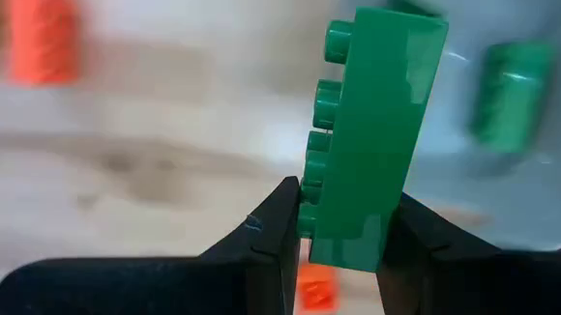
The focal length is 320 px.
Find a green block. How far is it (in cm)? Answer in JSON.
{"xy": [388, 45], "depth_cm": 6.7}
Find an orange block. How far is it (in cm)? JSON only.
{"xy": [42, 6], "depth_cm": 20.2}
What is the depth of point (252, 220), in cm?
7.3
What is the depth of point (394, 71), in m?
0.07
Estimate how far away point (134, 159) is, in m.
0.26
